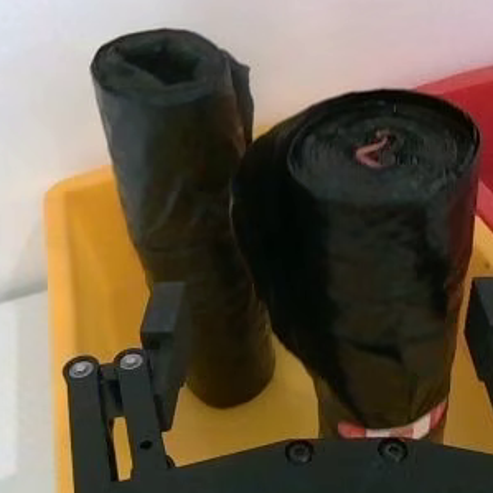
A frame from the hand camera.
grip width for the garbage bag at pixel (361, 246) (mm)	57
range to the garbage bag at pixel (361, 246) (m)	0.145
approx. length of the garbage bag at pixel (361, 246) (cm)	8.6
